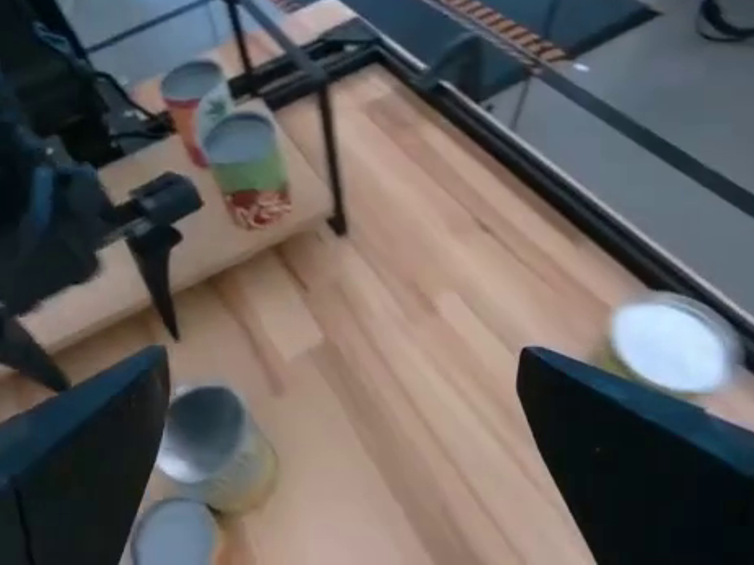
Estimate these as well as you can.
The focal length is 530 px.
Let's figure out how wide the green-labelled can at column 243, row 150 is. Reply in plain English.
5.8 cm
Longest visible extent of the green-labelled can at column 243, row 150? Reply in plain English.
around 10.0 cm
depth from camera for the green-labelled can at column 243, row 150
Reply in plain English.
Estimated at 43.1 cm.
